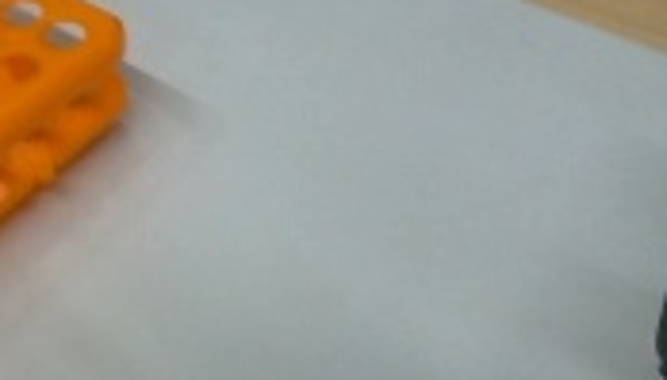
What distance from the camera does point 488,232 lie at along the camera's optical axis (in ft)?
0.979

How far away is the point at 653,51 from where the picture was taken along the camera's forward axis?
1.208 ft

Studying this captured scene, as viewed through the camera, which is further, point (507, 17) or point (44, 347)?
point (507, 17)

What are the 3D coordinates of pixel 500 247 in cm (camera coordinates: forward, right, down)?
(29.4, 5.3, 1.9)

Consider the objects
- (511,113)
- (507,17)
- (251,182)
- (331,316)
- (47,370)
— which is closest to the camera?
(47,370)

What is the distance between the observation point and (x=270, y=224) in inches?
11.52

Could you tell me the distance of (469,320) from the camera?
0.274m

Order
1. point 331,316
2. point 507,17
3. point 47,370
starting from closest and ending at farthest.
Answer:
point 47,370, point 331,316, point 507,17

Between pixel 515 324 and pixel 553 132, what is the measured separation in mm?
89

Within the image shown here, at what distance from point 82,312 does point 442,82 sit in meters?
0.172

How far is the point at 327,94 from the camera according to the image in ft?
1.113

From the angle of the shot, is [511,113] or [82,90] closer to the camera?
[82,90]

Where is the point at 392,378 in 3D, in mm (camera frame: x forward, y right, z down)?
(259, 16, 56)

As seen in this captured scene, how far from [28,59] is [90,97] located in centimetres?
3.0

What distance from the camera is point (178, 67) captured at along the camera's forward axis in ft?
1.131

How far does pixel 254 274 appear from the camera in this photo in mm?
278

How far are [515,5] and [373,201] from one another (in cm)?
13.4

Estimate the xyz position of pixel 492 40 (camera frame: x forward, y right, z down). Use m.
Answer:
(0.368, 0.065, -0.063)

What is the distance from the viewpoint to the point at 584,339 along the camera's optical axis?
0.274 m

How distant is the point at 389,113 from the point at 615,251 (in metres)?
0.093

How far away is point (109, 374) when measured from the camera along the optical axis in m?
0.249

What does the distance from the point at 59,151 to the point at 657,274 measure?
202mm

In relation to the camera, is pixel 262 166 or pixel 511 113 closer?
pixel 262 166
